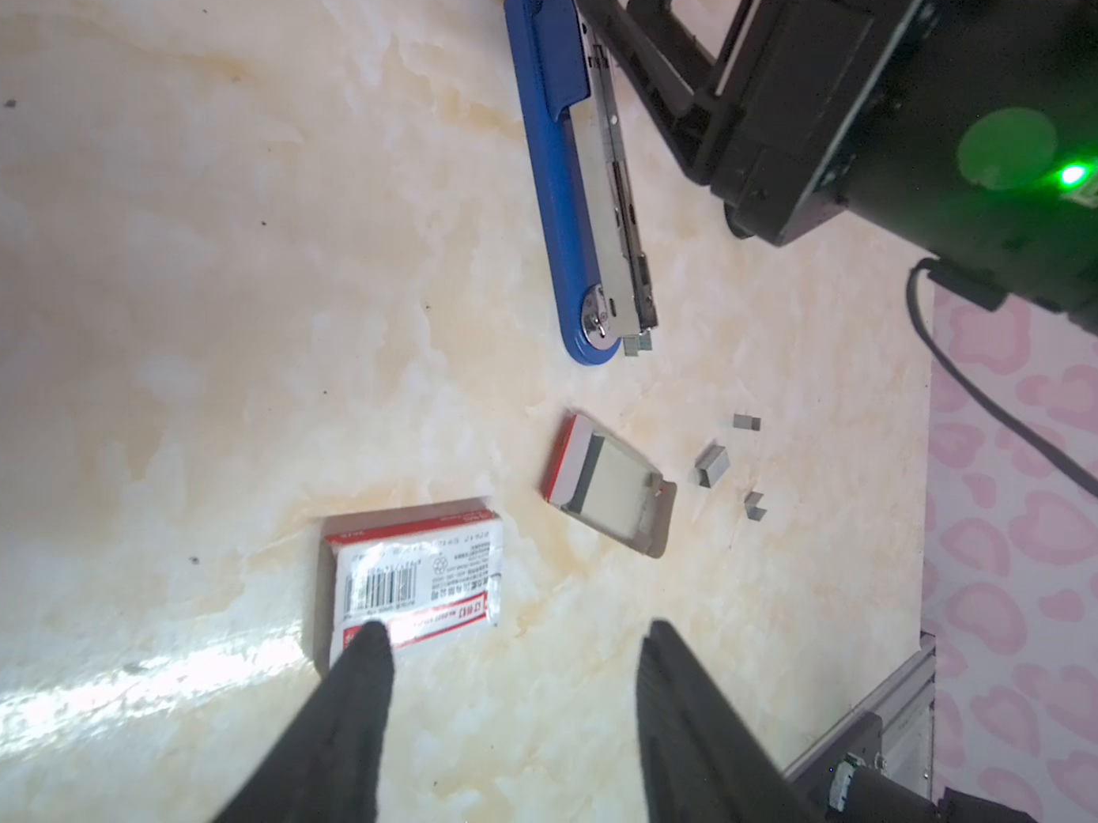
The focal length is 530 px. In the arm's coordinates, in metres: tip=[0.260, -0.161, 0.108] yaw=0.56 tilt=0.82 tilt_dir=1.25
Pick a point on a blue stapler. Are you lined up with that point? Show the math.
Blue stapler: pixel (598, 267)
Where the gripper would land if lowered straight down: (306, 520)
Error right in the picture ≈ 0.119 m
Error up in the picture ≈ 0.086 m
Picture right, in the arm's axes = (cos(yaw), sin(yaw)) = (cos(0.56), sin(0.56)) = (0.847, 0.531)
Picture up, in the arm's axes = (-sin(yaw), cos(yaw)) = (-0.531, 0.847)
Move = error right × picture right + error up × picture up = 0.119 × (0.847, 0.531) + 0.086 × (-0.531, 0.847) = (0.055, 0.136) m
New position = tip + move = (0.260, -0.161) + (0.055, 0.136) = (0.315, -0.025) m
Length of the move = √(0.055² + 0.136²) = 0.147 m
Lined up (within 0.02 m)? 0.147 ≥ 0.02, so no
